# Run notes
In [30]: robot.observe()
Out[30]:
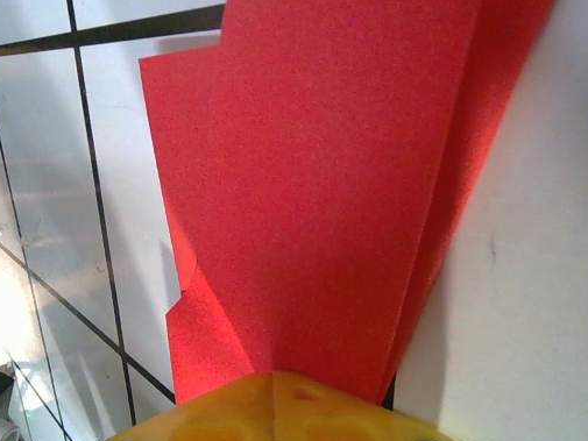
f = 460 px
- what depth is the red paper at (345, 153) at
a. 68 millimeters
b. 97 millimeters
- a
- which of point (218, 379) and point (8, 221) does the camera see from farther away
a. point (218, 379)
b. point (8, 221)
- b
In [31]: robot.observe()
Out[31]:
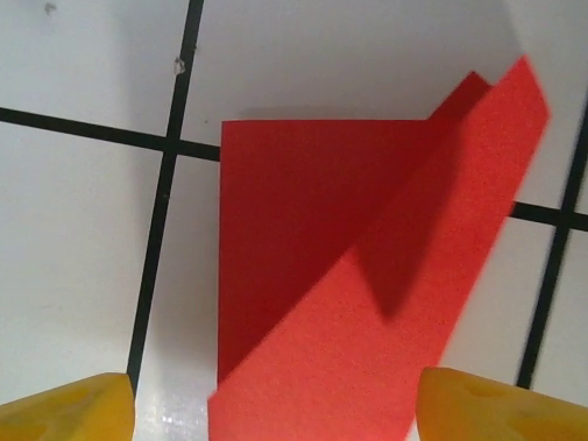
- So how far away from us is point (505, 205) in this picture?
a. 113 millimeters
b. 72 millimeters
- a
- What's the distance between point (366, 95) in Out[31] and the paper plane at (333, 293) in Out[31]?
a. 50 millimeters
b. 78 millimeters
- a
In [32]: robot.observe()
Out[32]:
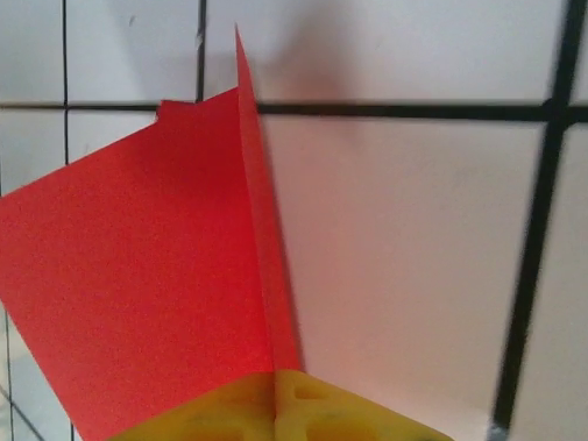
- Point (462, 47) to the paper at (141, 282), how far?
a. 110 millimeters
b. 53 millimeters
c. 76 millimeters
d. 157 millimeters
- a
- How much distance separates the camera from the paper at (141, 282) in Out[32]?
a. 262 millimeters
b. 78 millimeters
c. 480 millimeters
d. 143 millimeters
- d
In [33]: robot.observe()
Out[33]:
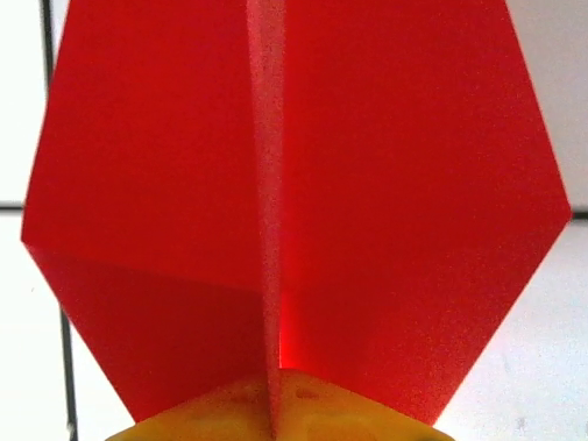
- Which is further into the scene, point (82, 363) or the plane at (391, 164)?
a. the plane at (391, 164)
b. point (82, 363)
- b
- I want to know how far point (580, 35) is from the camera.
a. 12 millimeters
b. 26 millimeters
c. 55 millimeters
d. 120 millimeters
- d
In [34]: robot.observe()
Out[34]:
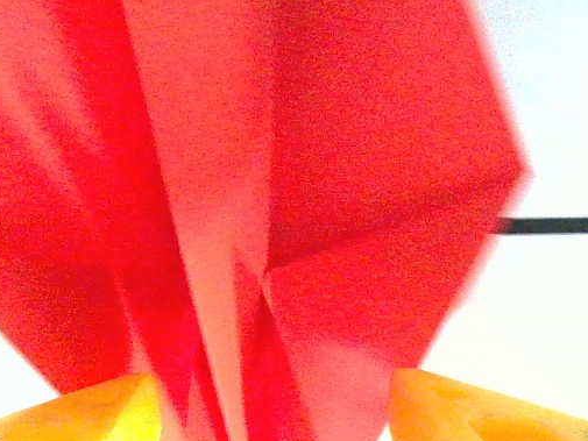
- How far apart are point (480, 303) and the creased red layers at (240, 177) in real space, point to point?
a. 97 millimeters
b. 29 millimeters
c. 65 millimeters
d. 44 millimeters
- c
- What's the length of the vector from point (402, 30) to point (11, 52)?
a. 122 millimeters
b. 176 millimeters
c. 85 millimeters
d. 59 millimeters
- c
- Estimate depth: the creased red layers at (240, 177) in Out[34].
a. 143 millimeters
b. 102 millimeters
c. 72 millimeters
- b
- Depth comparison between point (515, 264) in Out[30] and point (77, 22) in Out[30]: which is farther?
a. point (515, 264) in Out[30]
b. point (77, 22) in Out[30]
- b
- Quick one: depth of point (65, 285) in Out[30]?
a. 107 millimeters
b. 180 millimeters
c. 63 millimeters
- b
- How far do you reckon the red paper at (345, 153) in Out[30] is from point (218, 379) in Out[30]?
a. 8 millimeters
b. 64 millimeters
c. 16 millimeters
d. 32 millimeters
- b
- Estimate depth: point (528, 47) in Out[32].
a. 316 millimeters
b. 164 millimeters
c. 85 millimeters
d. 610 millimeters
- c
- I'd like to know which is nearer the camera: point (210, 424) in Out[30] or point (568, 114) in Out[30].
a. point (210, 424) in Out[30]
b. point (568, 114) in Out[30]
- b
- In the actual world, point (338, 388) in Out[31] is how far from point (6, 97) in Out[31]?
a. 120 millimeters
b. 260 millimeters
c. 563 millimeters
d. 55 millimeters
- a
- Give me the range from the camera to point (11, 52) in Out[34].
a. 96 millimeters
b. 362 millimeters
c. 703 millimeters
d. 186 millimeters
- a
